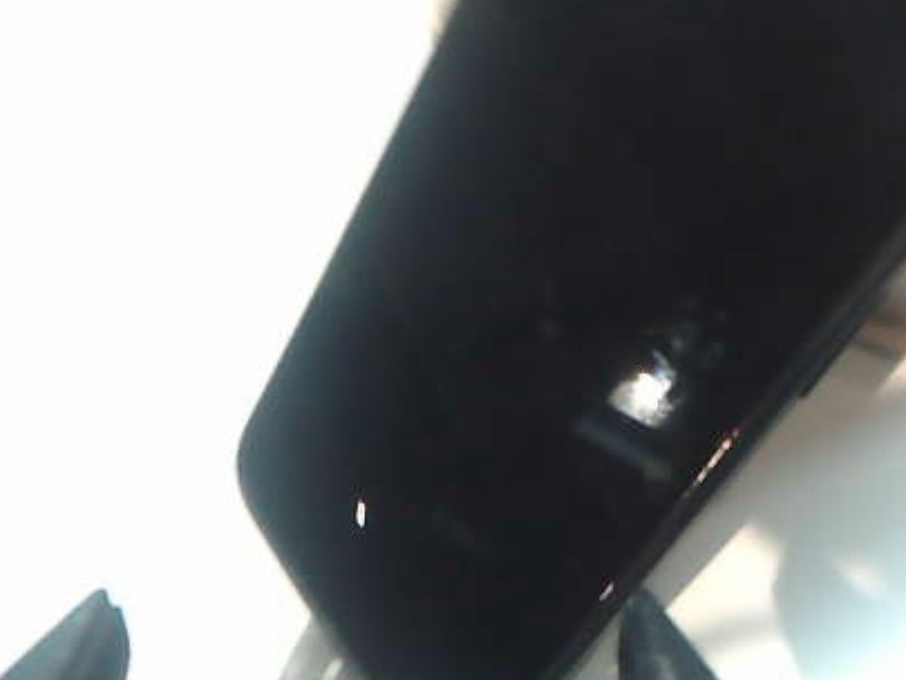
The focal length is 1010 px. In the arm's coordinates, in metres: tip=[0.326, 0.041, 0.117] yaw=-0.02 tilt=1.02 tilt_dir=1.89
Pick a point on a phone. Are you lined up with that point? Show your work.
Phone: pixel (761, 5)
Where the gripper would land if it went straight down: (623, 639)
Error right in the image ≈ 0.036 m
Error up in the image ≈ 0.074 m
Image right, in the arm's axes = (cos(yaw), sin(yaw)) = (cos(-0.02), sin(-0.02)) = (1.000, -0.020)
Image up, in the arm's axes = (-sin(yaw), cos(yaw)) = (0.020, 1.000)
Move = error right × image right + error up × image up = 0.036 × (1.000, -0.020) + 0.074 × (0.020, 1.000) = (0.037, 0.073) m
New position = tip + move = (0.326, 0.041) + (0.037, 0.073) = (0.363, 0.114) m
Distance to move = √(0.037² + 0.073²) = 0.082 m
Lined up (within 0.02 m)? 0.082 ≥ 0.02, so no
